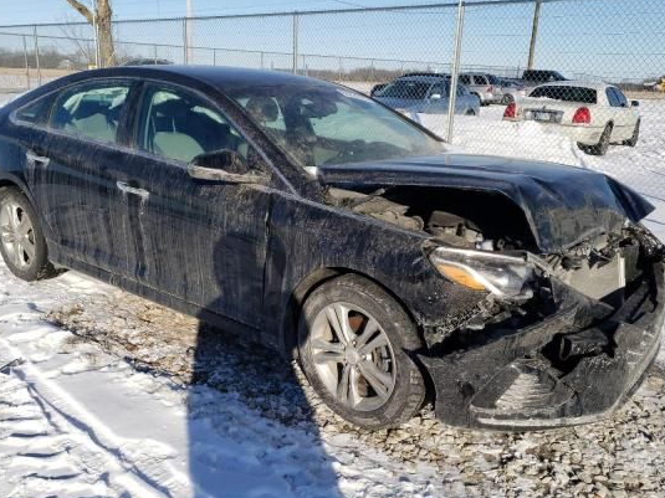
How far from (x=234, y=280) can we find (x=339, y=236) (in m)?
0.72

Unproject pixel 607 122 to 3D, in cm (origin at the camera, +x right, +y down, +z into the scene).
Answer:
(571, -264, 1288)

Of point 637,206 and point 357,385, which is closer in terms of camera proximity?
point 357,385

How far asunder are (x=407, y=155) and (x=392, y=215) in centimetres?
91

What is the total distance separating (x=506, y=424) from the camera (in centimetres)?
255

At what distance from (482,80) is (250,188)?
2371 cm

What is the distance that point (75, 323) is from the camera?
158 inches

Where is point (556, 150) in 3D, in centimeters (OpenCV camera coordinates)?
(417, -183, 1153)

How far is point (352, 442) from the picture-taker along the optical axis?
9.26 ft

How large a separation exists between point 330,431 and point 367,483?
420 millimetres

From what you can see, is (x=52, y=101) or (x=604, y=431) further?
(x=52, y=101)

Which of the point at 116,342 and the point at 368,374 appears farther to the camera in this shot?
the point at 116,342

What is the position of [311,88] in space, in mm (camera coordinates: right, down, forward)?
(-138, -1044, 4012)

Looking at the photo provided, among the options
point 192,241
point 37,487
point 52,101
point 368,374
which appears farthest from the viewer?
point 52,101

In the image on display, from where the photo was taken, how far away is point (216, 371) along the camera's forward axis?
3.43 metres

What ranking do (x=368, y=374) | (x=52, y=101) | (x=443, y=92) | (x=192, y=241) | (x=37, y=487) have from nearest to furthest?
(x=37, y=487), (x=368, y=374), (x=192, y=241), (x=52, y=101), (x=443, y=92)

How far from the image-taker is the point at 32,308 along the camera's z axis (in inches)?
165

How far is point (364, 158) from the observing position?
139 inches

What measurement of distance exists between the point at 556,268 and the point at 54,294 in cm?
349

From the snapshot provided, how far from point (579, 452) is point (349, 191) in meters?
1.63

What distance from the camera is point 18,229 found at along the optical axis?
4659 mm

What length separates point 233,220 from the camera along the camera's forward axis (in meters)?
3.18

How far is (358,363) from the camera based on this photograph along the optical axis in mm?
2860
